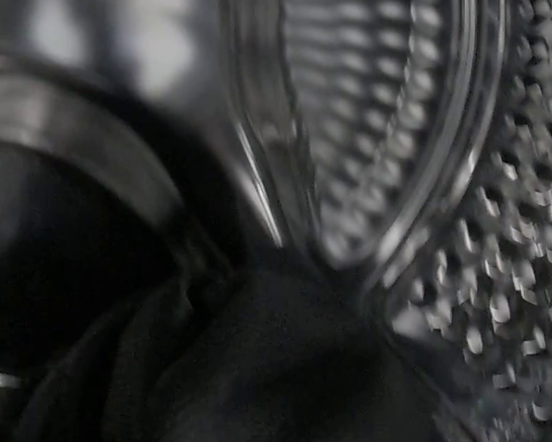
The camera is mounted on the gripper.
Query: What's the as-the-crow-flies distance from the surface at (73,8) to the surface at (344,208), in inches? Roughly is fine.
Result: 7 in or so.
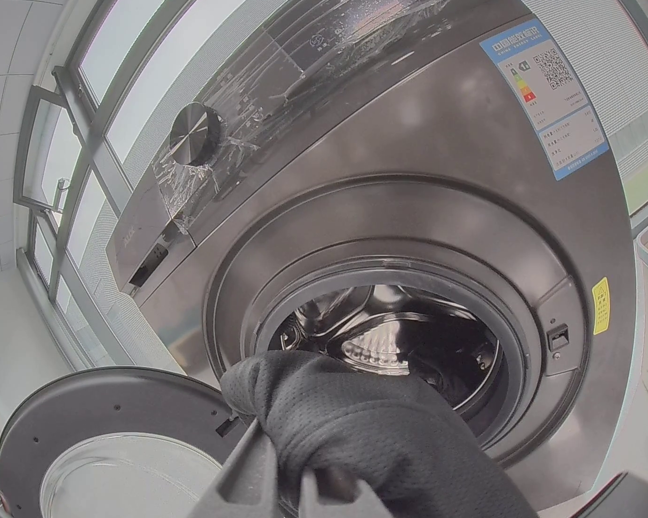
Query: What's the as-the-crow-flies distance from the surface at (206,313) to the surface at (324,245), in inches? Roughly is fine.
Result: 7 in or so.
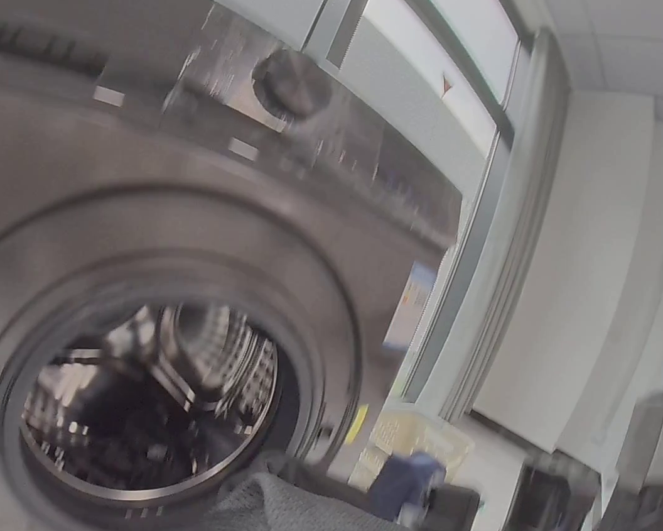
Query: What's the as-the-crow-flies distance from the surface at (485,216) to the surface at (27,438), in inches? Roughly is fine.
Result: 89 in or so.
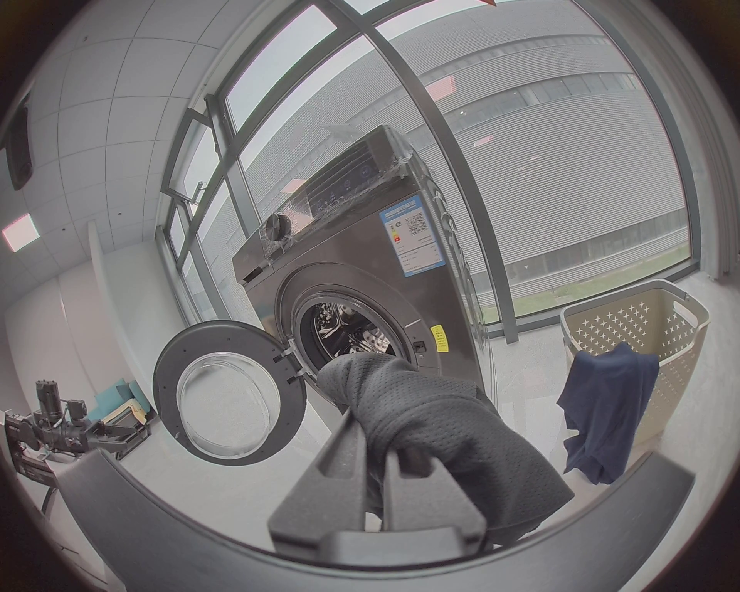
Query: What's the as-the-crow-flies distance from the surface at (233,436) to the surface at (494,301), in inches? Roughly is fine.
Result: 49 in or so.
